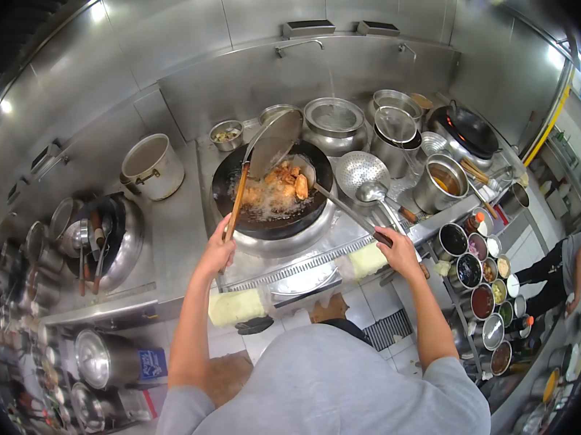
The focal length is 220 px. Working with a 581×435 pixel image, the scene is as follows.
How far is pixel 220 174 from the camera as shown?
83.9cm

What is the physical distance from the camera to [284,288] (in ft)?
2.471

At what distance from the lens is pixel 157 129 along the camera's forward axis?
3.361 ft

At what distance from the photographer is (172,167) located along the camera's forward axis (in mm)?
927

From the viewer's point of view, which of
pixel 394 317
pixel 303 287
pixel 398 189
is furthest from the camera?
pixel 394 317

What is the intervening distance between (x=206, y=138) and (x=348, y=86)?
1.103 meters

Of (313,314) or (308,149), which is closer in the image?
(308,149)

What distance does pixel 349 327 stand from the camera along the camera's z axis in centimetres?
57.2

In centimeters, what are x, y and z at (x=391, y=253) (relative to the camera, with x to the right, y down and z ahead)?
(23.7, 8.4, 48.0)

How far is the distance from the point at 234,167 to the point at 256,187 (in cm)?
16.6

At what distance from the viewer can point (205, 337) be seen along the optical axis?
408 mm

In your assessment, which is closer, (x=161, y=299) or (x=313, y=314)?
(x=161, y=299)

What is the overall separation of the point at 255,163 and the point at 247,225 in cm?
22.8

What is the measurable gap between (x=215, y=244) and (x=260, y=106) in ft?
3.353

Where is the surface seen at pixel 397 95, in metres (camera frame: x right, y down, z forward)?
(0.723, -0.818, 1.208)

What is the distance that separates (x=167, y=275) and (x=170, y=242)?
0.462 feet

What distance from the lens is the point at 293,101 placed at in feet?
3.969

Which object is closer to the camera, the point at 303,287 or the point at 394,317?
the point at 303,287

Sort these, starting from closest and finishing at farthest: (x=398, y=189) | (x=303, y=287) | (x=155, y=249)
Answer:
(x=303, y=287) → (x=155, y=249) → (x=398, y=189)

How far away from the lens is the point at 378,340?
1.349 metres

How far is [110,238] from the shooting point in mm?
845

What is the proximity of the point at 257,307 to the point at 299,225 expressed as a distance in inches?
12.96

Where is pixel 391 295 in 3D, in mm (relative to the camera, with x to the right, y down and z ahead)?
(759, 583, 1481)
